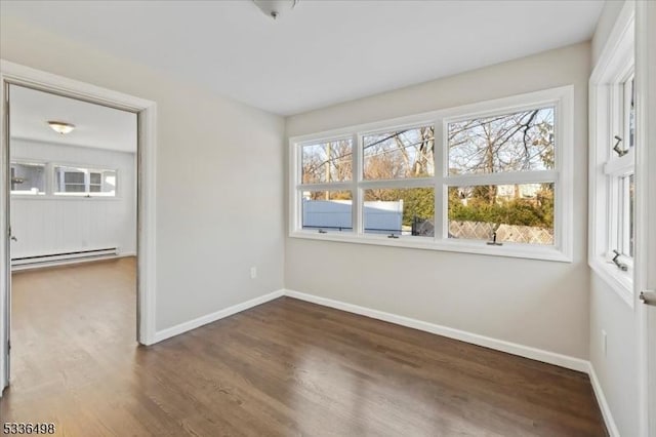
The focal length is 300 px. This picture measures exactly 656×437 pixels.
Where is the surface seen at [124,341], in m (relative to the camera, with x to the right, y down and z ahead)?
(-1.85, 1.11, 2.72)

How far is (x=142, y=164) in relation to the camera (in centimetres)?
266

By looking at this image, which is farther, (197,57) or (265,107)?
(265,107)

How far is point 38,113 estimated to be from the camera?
13.5 feet

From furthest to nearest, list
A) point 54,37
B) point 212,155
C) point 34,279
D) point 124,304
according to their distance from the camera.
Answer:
point 34,279
point 124,304
point 212,155
point 54,37

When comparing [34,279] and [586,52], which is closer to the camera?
[586,52]

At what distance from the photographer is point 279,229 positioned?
405 cm

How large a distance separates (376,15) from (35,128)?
6006mm

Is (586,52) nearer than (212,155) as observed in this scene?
Yes

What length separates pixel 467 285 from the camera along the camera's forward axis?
2725mm

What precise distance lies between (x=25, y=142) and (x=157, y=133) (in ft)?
17.2

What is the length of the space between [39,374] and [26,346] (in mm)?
666

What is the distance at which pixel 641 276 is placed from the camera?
99cm

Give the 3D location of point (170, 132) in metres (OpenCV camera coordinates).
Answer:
(-1.48, -0.80, 2.81)

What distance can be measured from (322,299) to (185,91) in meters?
2.73

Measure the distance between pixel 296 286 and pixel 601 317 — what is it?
3.01m

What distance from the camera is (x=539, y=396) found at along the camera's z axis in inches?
76.9

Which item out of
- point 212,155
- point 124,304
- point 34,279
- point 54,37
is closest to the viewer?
point 54,37

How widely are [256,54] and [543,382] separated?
3255mm

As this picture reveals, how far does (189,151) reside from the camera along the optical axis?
117 inches

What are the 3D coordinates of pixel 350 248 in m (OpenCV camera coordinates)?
(0.26, 0.35, 3.50)

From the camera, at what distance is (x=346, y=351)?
2.56 meters

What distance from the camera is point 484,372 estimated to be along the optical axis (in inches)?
87.9
